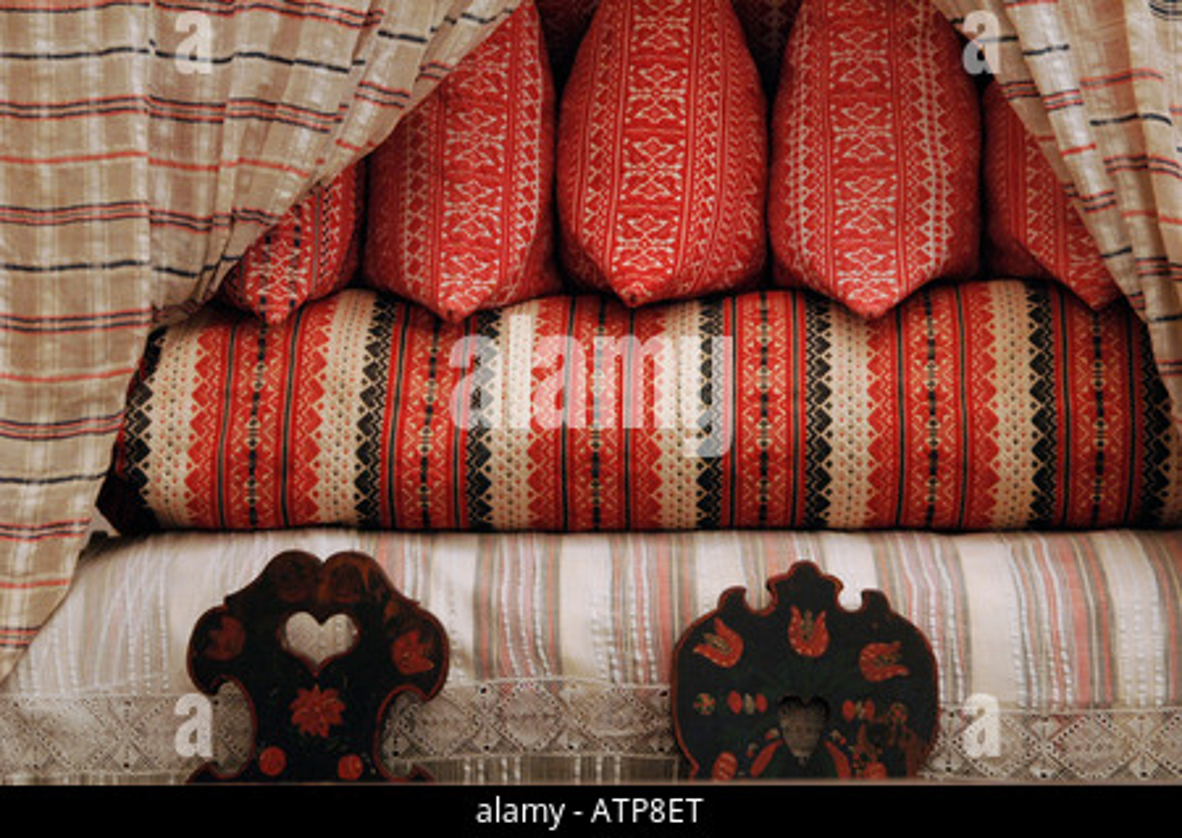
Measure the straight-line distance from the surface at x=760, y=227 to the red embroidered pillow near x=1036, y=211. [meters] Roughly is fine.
0.37 m
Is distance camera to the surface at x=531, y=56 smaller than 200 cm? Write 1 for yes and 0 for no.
0
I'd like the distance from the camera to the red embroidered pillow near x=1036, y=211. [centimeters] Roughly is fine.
253 cm
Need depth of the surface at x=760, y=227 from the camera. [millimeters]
2608 mm
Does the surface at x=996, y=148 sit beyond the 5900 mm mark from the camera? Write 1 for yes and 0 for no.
0
